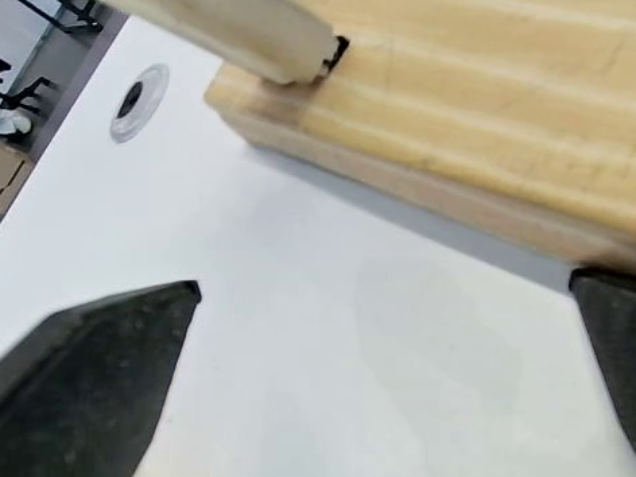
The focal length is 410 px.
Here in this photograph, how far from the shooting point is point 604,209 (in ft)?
0.242

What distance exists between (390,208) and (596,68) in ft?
0.218

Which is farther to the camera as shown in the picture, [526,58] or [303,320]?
[303,320]

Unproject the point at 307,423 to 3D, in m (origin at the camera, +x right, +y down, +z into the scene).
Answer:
(-0.003, 0.057, 0.123)

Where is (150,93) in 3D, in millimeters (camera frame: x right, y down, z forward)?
(-118, -102, 312)

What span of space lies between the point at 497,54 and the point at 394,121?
3.0cm

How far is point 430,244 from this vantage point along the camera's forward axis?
0.397 ft

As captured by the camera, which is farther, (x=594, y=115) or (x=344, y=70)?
(x=344, y=70)

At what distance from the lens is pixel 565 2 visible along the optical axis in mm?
97

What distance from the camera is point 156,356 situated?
0.082 m

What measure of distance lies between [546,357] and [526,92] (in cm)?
6.2

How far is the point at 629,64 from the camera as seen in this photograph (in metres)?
0.082

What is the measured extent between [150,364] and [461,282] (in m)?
0.079

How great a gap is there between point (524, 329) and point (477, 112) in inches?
2.15

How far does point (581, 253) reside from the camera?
8.6 centimetres

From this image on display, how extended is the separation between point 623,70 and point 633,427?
0.235 ft

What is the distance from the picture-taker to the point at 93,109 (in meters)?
0.366

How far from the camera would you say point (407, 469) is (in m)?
0.100

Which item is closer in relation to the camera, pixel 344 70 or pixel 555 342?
pixel 555 342

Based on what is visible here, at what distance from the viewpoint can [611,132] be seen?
7.9 cm

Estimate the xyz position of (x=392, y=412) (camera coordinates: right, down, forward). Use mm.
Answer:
(21, 48, 108)
